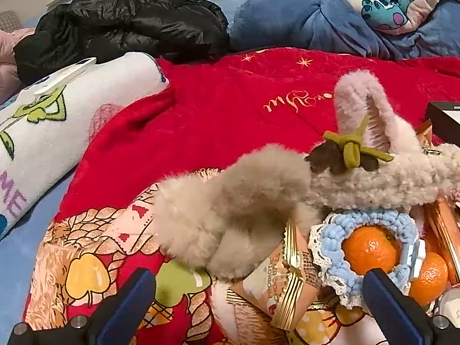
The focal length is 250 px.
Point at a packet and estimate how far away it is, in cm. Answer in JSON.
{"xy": [283, 286], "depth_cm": 10.9}
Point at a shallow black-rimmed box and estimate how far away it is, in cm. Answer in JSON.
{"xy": [457, 123], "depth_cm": 23.9}
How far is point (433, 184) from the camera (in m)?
0.112
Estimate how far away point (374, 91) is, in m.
0.131
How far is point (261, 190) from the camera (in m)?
0.097
